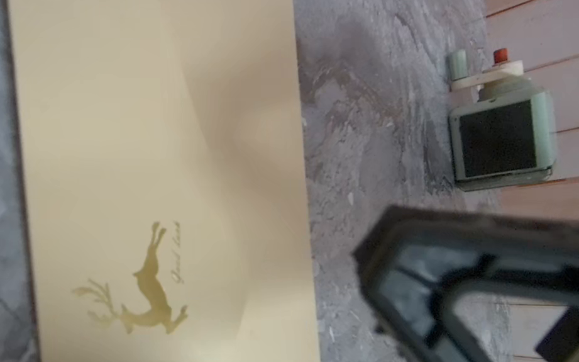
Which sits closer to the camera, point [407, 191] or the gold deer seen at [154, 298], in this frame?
the gold deer seen at [154, 298]

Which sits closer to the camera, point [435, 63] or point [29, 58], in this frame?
point [29, 58]

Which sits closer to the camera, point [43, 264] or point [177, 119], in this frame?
point [43, 264]

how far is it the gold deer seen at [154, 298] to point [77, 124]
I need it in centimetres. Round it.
4 cm

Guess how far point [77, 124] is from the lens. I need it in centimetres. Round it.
9 cm

